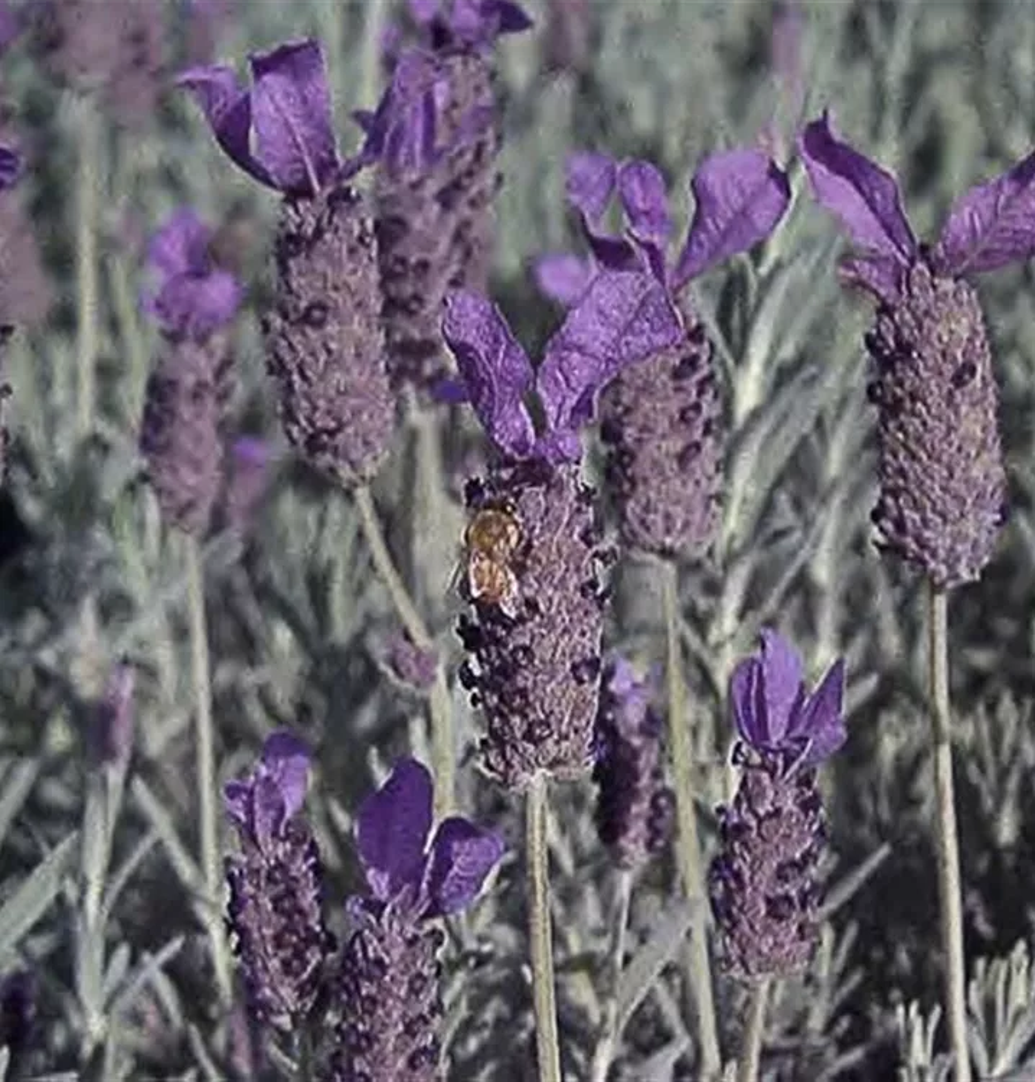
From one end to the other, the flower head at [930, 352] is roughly 1.8 inches.
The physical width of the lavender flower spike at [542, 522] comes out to 0.4 inches.
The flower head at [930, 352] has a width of 0.4 inches.
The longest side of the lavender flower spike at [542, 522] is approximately 1.7 inches.
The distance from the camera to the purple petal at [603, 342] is 14.0 inches.
